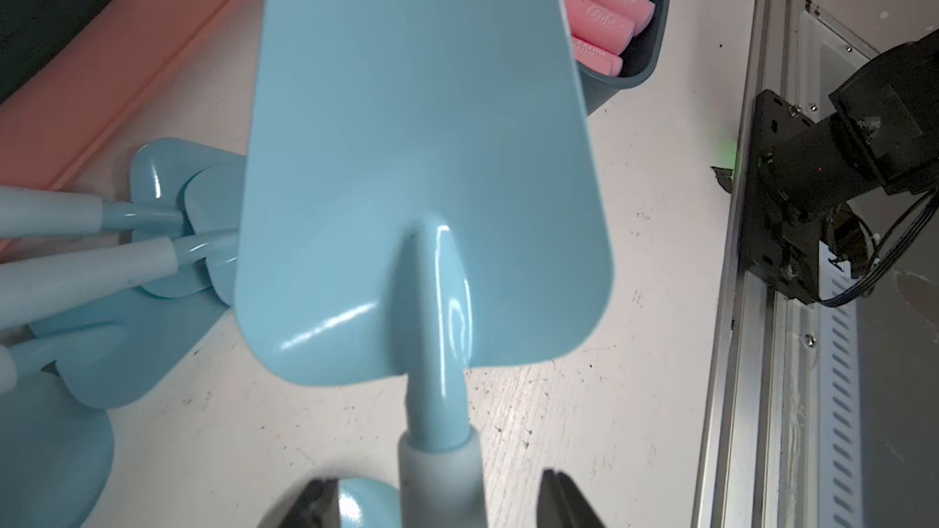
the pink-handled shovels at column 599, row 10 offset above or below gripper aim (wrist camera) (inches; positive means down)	-2.5
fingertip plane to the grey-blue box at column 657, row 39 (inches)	11.4
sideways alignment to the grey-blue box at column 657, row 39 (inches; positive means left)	-6.0
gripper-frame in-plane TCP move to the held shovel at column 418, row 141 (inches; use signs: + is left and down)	(+0.2, -2.4)
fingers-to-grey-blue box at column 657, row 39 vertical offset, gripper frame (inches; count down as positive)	-1.8
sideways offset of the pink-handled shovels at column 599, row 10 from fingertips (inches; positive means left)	-4.5
